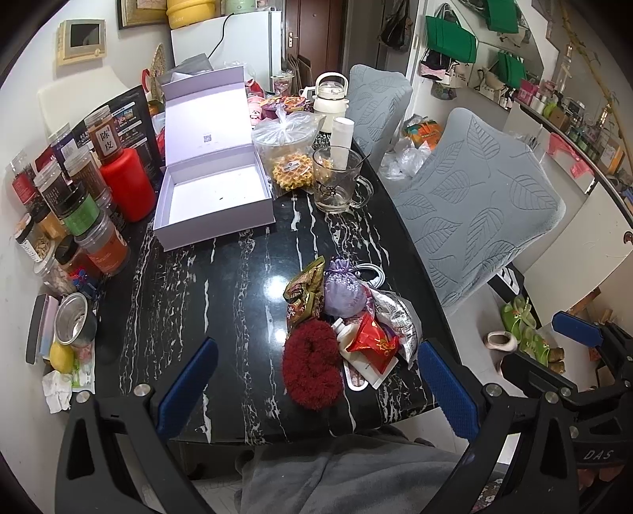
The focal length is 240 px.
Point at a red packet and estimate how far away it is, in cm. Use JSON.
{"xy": [372, 342], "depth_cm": 27.2}
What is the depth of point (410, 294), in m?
0.369
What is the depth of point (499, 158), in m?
0.433
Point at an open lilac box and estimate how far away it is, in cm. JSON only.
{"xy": [214, 198], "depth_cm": 47.4}
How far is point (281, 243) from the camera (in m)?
0.415
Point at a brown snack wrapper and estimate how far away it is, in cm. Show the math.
Position in the image: (303, 291)
Opposite edges: (283, 294), (323, 295)
Apparent size = √((323 − 283)² + (295 − 294)²) = 40 px
Real size ≈ 5.2 cm
Depth = focal length × real size / apparent size = 240 × 5.2 / 40 = 31.2 cm
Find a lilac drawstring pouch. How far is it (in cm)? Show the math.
Position in the image: (343, 291)
Opposite edges: (347, 259), (347, 318)
Apparent size = 318 − 259 = 59 px
Real size ≈ 8.0 cm
Depth = focal length × real size / apparent size = 240 × 8.0 / 59 = 32.5 cm
